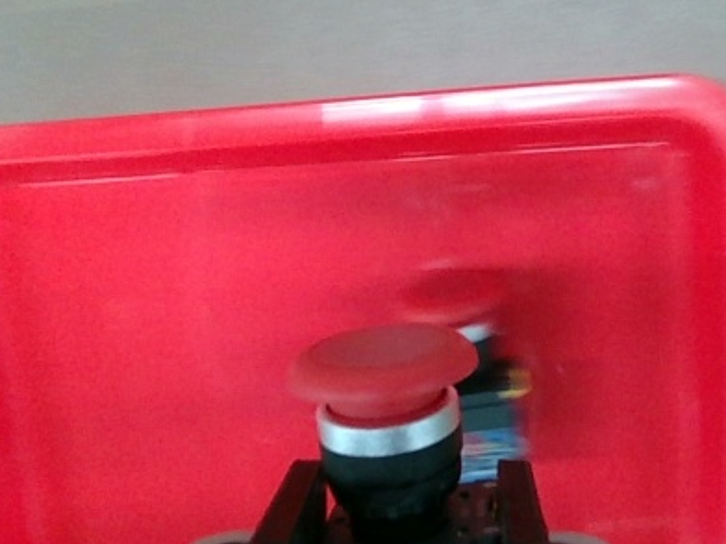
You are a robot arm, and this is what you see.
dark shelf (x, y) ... not visible
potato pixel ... not visible
